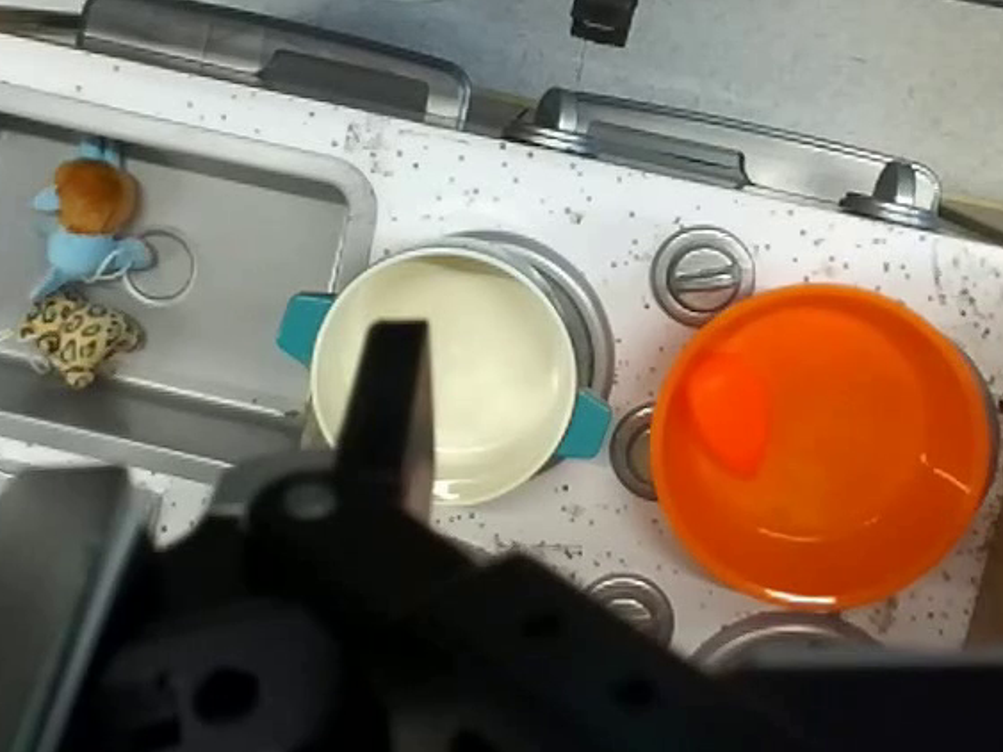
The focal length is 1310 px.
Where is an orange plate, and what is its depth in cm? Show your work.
Position in the image: (822, 421)
Opposite edges: (663, 387), (978, 506)
Span in pixels = √((978 − 663)² + (506 − 387)²) = 337 px
Physical span ≈ 16.6 cm
Distance = focal length × physical span ÷ span in pixels = 1310 × 16.6 ÷ 337 = 64.5 cm
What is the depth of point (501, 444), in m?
0.674
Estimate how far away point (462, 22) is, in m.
1.242
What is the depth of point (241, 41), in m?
0.802
